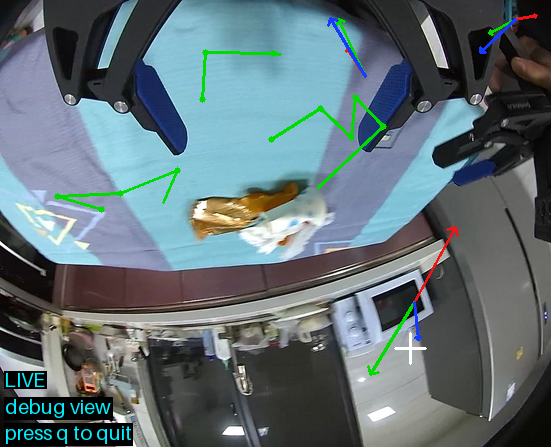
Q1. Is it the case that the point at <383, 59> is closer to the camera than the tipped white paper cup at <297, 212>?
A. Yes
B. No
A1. A

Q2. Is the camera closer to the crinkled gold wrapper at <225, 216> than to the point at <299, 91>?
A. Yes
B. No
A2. B

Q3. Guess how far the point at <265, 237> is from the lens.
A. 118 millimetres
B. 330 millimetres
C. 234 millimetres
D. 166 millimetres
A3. B

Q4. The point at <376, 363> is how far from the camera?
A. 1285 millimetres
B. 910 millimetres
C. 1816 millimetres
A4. B

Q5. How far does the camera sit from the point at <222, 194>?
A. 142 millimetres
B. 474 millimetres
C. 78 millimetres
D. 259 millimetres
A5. D

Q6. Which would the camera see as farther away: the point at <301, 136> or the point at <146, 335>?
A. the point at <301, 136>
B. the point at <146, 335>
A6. B

